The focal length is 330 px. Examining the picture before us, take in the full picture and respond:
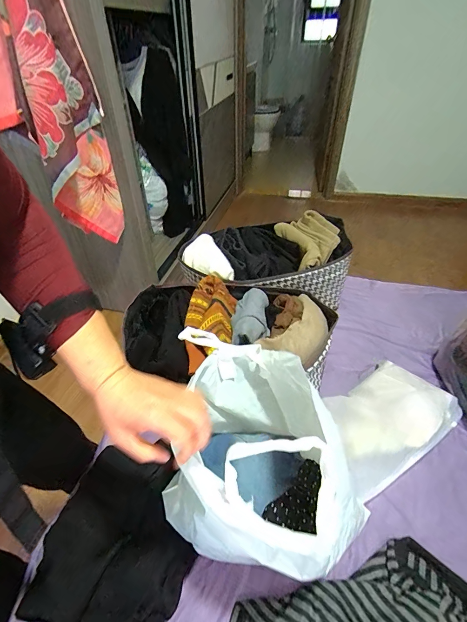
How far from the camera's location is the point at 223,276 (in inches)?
33.70

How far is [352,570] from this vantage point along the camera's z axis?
515 millimetres

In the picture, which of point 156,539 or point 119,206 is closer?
point 156,539

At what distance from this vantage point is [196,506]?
1.457 feet

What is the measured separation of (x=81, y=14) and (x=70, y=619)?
1441 mm

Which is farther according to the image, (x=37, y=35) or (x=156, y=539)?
(x=37, y=35)

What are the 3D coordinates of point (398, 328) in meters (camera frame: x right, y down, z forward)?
(0.488, 0.056, 0.980)

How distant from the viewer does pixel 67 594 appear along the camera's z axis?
46.9 cm

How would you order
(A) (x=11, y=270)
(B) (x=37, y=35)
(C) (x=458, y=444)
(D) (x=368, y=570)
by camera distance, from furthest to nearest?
(B) (x=37, y=35)
(C) (x=458, y=444)
(D) (x=368, y=570)
(A) (x=11, y=270)

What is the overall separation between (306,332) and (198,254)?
15.96 inches

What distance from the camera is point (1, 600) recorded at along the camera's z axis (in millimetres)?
480

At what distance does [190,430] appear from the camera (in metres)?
0.321

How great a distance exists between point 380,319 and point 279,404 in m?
0.556

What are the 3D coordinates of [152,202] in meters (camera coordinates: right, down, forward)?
(-0.479, -0.630, 1.958)

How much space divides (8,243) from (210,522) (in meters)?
0.418

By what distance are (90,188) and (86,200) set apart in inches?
1.80

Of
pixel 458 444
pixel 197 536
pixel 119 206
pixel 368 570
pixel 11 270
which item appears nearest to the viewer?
pixel 11 270

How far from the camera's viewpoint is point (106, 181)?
1238mm

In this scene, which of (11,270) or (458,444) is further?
(458,444)

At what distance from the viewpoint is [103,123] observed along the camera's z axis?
1.147 meters

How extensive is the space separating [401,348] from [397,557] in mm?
533

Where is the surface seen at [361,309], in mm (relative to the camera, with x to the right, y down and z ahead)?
(406, 0, 1054)

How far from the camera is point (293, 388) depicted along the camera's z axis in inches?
22.10
